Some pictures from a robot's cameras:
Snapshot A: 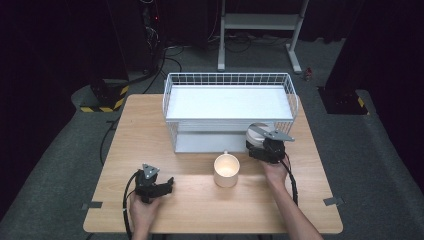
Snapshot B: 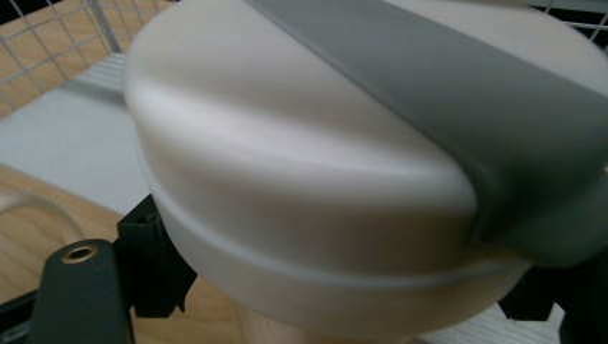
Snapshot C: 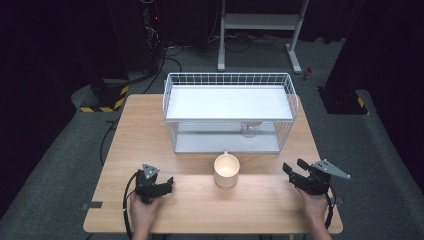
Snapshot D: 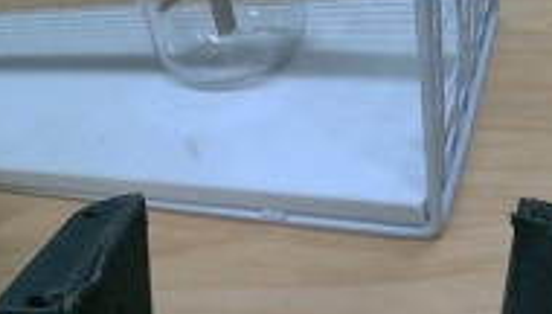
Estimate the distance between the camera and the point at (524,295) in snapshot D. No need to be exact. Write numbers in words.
Nine centimetres
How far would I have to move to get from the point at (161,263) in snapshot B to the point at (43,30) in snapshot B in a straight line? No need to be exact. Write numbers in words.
Fifty-one centimetres
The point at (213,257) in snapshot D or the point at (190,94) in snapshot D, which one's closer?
The point at (213,257) in snapshot D
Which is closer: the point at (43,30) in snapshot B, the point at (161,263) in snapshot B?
The point at (161,263) in snapshot B
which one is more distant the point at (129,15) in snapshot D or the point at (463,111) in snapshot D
The point at (129,15) in snapshot D
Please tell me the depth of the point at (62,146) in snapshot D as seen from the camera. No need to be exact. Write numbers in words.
Twenty-eight centimetres
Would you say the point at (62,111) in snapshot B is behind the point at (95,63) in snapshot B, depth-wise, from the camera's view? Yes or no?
No
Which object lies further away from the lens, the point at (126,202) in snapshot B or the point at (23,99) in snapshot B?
The point at (23,99) in snapshot B
